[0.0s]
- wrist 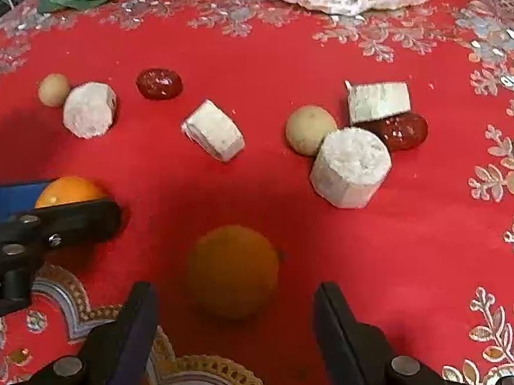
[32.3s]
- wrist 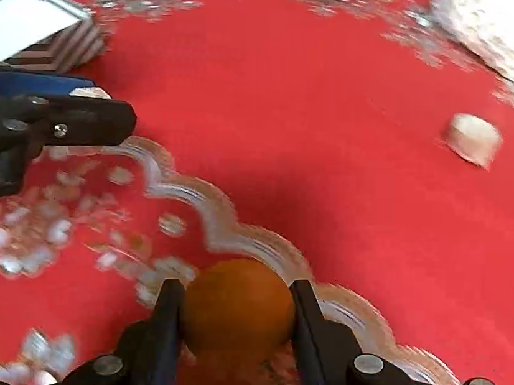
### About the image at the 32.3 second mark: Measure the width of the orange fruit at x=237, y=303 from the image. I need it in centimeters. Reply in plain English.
I'd put it at 3.2 cm.

